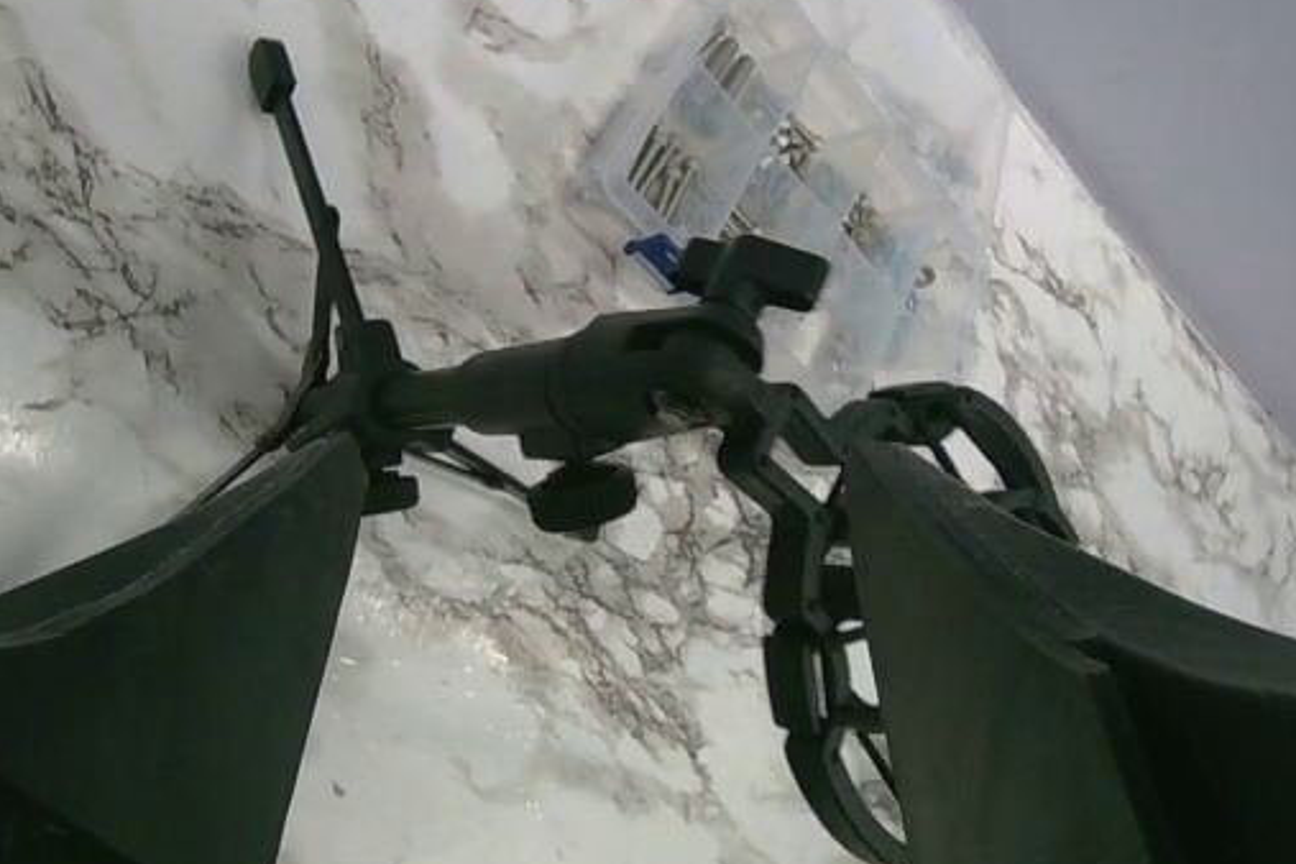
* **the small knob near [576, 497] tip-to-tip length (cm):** 2
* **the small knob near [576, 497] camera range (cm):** 19
